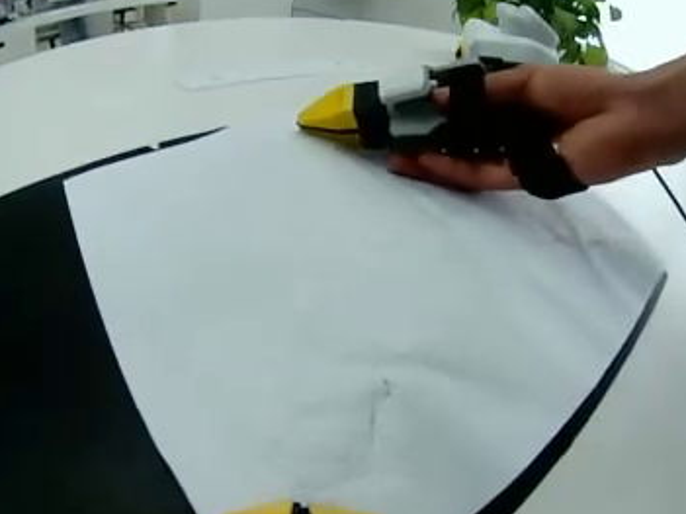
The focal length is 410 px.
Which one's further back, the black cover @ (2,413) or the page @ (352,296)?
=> The page.
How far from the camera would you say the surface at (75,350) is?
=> 14.1 centimeters.
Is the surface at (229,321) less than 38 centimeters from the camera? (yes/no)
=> Yes.
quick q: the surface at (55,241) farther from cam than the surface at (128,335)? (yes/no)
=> Yes.
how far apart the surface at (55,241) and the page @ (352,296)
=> 16.7 centimeters.
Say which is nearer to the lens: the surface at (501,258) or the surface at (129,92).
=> The surface at (501,258).
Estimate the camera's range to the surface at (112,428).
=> 12.0 centimeters.
